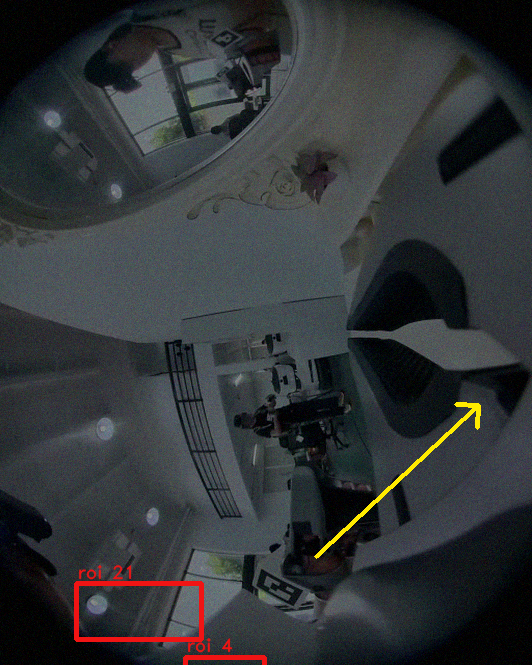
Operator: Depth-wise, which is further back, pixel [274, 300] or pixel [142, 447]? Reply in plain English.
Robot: I'd go with pixel [142, 447].
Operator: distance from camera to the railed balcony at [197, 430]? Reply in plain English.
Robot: Estimated at 12 feet.
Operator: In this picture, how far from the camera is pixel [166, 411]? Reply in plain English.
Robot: I'd say 12 feet.
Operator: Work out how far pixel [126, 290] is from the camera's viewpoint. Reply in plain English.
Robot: Looks like 2 feet.
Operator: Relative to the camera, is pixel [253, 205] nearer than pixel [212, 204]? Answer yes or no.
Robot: no
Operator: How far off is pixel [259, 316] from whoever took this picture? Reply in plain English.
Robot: Somewhere near 5 feet.
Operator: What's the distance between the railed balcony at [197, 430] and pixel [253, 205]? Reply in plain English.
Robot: Around 16 feet.
